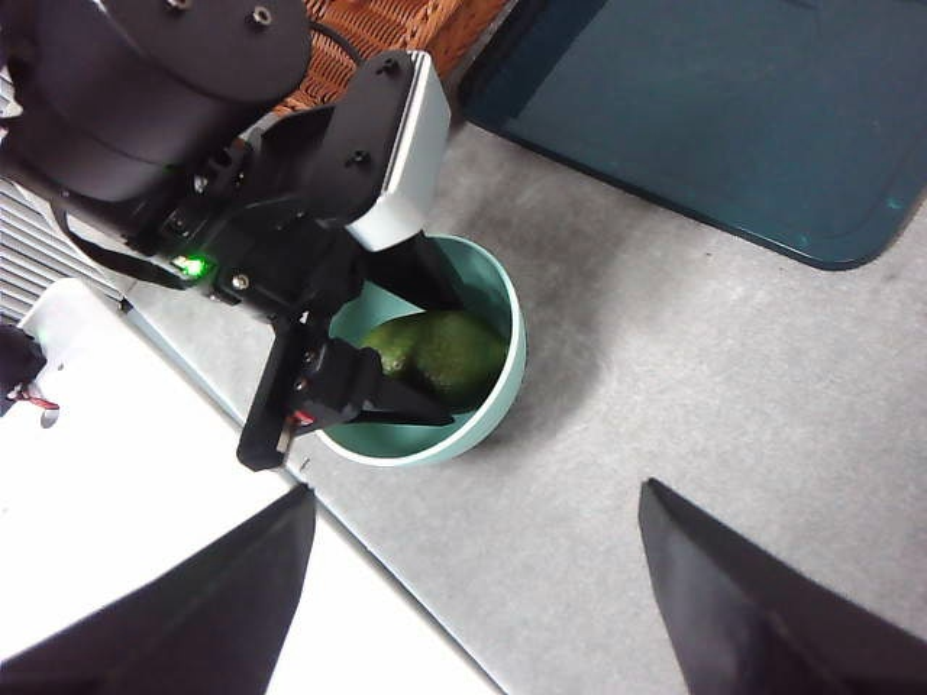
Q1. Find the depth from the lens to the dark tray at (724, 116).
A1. 35.0 cm.

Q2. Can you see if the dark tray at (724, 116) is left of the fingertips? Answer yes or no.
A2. No.

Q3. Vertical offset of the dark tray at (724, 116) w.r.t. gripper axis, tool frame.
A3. Up by 5.9 cm.

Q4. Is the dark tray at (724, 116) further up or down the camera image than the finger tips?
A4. Up.

